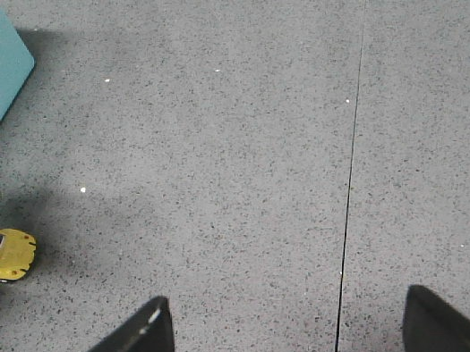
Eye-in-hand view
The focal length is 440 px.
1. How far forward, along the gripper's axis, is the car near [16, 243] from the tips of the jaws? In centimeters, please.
about 25 centimetres
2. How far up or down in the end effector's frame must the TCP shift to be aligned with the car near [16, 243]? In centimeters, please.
down: 9 centimetres
